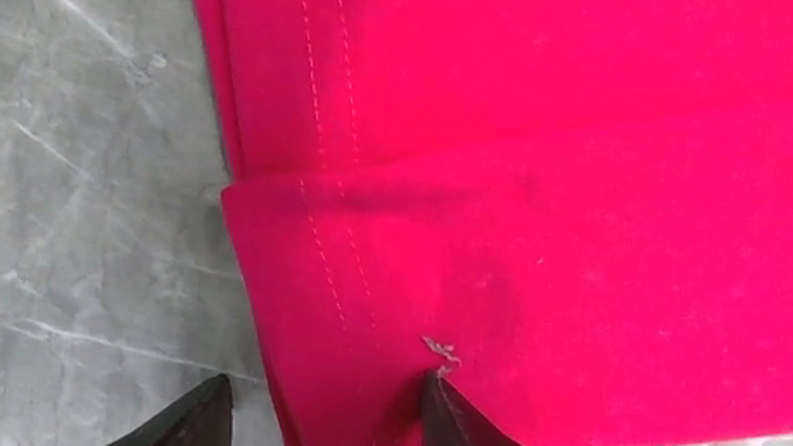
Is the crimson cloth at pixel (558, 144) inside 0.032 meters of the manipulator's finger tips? no
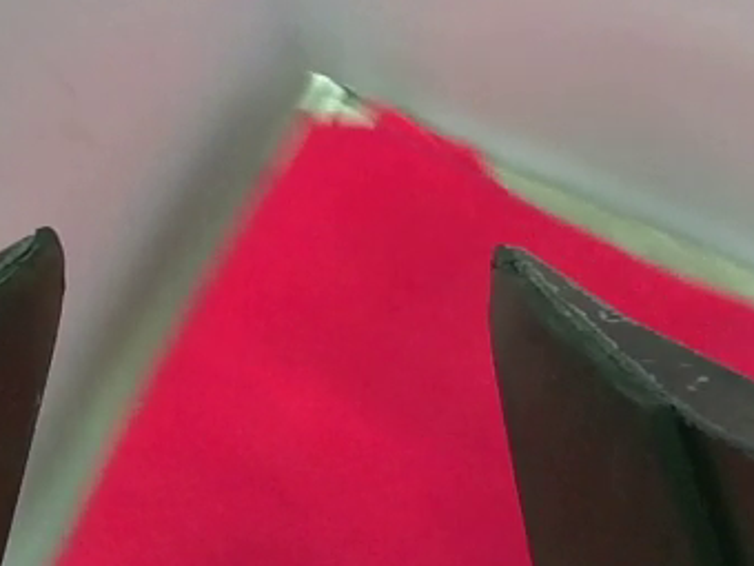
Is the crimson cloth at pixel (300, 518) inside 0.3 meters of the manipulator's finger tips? yes
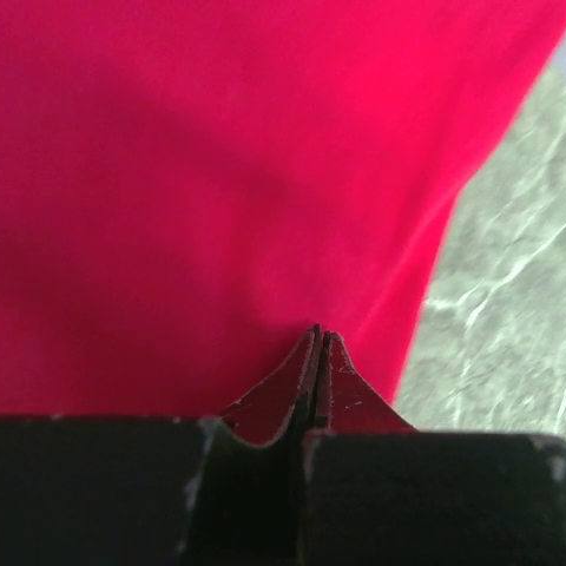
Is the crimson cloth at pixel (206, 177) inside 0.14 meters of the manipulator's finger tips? yes
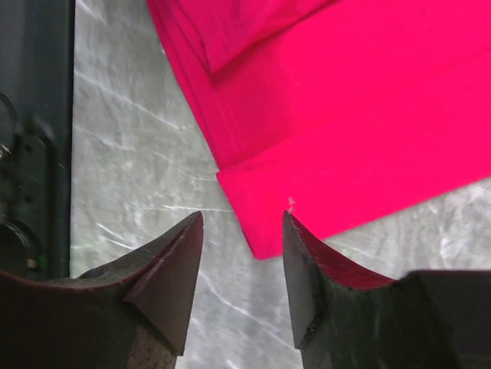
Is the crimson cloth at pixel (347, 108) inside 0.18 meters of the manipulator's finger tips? yes
